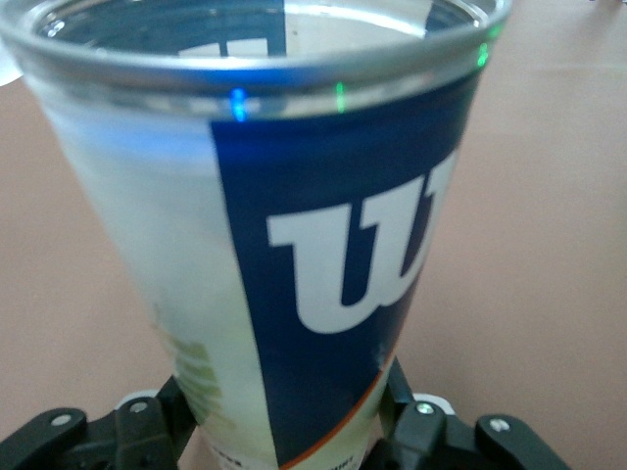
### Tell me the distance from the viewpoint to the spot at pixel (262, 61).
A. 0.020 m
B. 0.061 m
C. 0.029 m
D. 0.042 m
D

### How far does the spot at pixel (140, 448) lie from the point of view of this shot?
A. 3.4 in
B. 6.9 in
A

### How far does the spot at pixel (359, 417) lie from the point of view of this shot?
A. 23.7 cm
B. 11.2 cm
B

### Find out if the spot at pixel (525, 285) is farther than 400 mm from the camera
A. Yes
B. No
B

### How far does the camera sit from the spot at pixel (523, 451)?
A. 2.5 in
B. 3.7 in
B

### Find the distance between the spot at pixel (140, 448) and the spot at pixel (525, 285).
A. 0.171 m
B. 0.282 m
B

